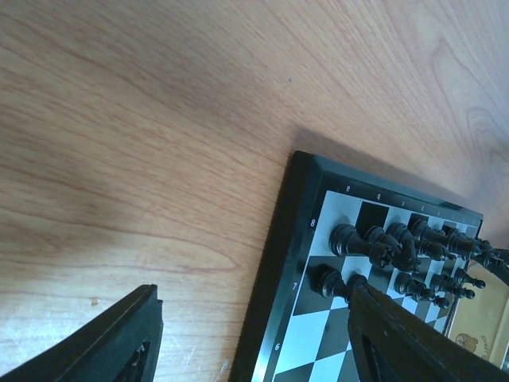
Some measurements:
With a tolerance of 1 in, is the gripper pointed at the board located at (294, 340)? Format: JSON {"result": false}
